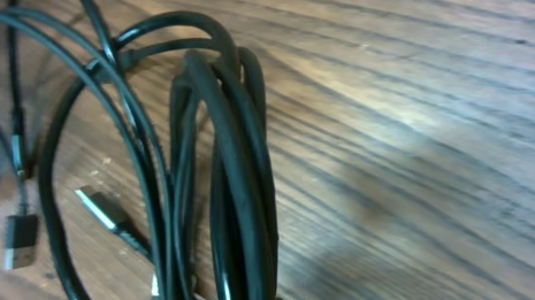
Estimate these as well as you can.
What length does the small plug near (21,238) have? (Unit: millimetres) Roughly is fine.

32

